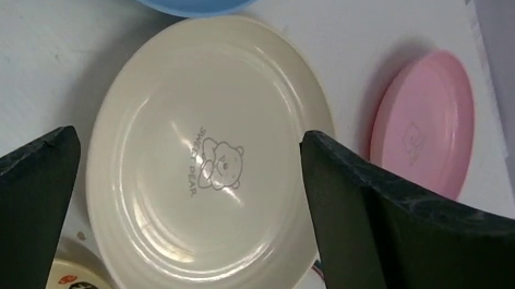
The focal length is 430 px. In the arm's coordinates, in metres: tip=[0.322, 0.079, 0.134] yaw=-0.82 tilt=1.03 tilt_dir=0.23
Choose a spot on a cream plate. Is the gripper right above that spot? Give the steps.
Cream plate: at (201, 219)
Going straight down, the gripper lands at: (63, 111)
Offset right in the picture ≈ 0.090 m
Offset up in the picture ≈ -0.078 m
Picture right, in the arm's axes = (cos(yaw), sin(yaw)) = (cos(-0.82), sin(-0.82)) = (0.682, -0.731)
Picture up, in the arm's axes = (-sin(yaw), cos(yaw)) = (0.731, 0.682)
Move = offset right · picture right + offset up · picture up = 0.090 · (0.682, -0.731) + (-0.078) · (0.731, 0.682) = (0.004, -0.119) m
New position = tip + move = (0.322, 0.079) + (0.004, -0.119) = (0.326, -0.040) m
Distance to move = √(0.004² + (-0.119)²) = 0.119 m
Lined up (within 0.02 m)? 0.119 ≥ 0.02, so no
